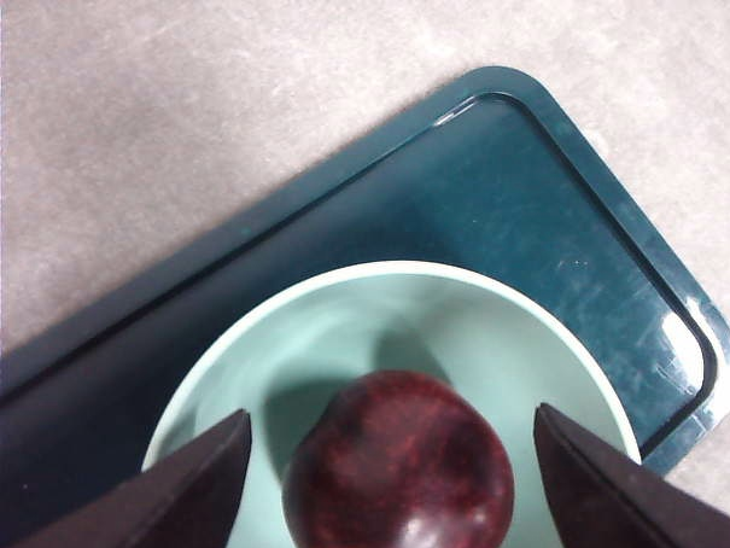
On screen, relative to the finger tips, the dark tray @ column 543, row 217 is higher.
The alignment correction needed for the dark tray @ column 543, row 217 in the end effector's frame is 5.7 centimeters to the right and 2.3 centimeters up.
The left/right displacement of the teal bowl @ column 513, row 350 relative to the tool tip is 3.4 centimeters to the right.
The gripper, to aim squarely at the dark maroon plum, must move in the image down.
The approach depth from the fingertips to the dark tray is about 10.5 centimeters.
